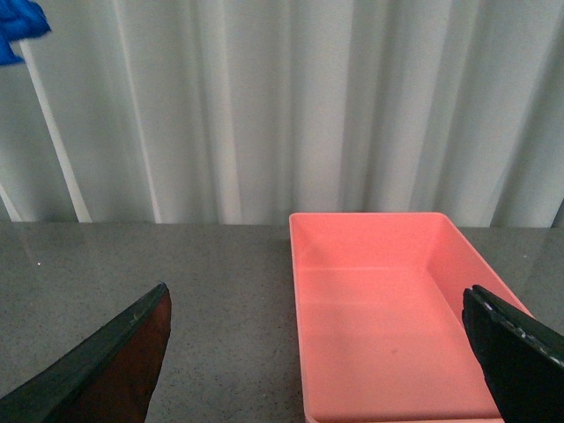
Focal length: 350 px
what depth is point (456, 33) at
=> That's 54.5 centimetres.
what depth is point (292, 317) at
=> That's 48.5 centimetres.
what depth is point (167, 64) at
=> That's 58.1 centimetres.
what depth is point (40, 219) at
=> That's 73.5 centimetres.
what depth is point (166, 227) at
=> That's 69.7 centimetres.
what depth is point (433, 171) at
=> That's 67.7 centimetres.
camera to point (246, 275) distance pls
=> The depth is 56.6 centimetres.
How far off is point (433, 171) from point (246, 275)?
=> About 41.0 centimetres, straight-line.
